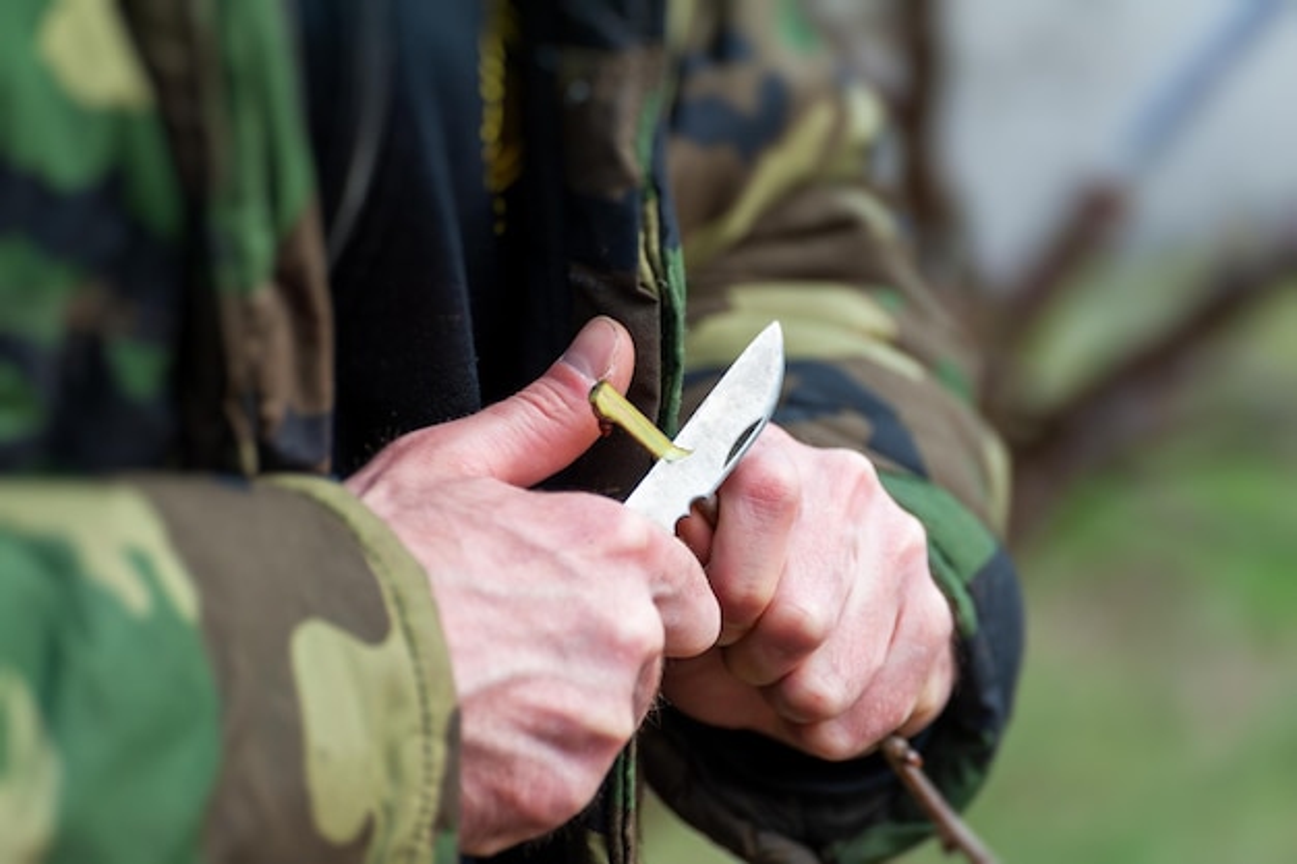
(1) For a two-finger grasp, how wide is the small twig at (632, 421), in m?
Solution: Approx. 0.006 meters
(2) Quick question, how long is the small twig at (632, 421), in m?
Solution: Approx. 0.028 meters
